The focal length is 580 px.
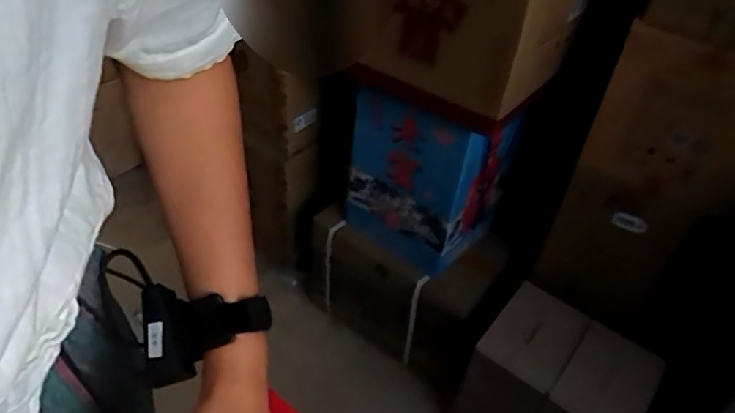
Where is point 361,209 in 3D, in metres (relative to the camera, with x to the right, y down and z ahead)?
(-0.014, 0.008, 1.350)

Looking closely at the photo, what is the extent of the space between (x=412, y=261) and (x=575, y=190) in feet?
1.270

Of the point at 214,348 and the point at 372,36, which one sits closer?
the point at 214,348

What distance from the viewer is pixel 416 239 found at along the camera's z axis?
4.180 ft

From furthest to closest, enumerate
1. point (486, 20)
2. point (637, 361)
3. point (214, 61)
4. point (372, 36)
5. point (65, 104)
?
point (637, 361)
point (372, 36)
point (486, 20)
point (214, 61)
point (65, 104)

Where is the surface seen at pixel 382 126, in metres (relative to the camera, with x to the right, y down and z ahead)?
(0.031, -0.167, 1.205)

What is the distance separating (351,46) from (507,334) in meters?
0.653

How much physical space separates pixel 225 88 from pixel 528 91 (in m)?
0.600

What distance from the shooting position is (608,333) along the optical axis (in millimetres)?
1283

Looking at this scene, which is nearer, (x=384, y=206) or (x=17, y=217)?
(x=17, y=217)

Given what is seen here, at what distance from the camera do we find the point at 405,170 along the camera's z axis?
1184mm

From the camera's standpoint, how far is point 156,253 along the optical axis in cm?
97.2

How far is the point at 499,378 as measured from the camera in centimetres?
120.9

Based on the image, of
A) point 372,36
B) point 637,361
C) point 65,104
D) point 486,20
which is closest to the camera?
point 65,104

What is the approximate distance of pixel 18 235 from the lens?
0.244m

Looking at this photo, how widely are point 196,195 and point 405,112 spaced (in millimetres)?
771

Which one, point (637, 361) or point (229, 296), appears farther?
point (637, 361)

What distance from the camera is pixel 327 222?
1425mm

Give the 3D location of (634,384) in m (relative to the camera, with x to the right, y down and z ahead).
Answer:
(0.516, 0.345, 1.121)

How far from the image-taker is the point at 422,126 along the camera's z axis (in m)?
1.084

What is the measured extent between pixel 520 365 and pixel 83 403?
0.914m

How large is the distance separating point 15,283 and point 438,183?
91.6 centimetres

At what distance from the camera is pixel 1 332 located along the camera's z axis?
0.820 feet
